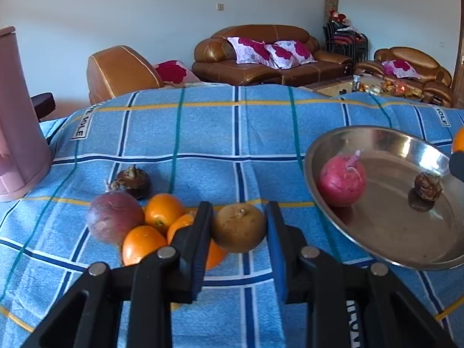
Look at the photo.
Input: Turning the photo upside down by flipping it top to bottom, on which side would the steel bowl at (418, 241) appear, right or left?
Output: Right.
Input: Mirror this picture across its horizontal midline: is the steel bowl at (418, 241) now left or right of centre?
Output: Right.
